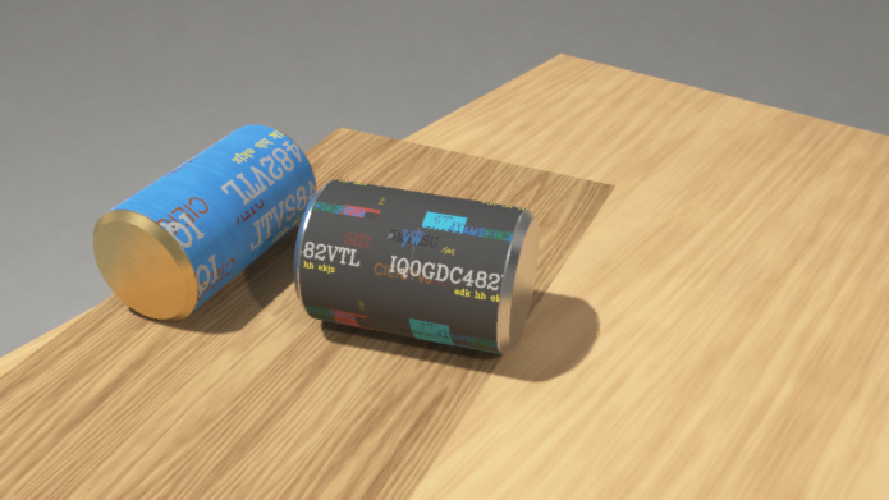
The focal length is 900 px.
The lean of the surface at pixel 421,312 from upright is 3°.
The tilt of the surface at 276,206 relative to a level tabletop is 79°.
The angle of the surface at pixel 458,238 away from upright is 60°.
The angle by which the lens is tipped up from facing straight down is 58°.
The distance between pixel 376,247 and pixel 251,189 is 10 centimeters.
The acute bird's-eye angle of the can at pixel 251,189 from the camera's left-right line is 65°.
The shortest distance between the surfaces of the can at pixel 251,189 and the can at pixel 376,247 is 4 centimeters.
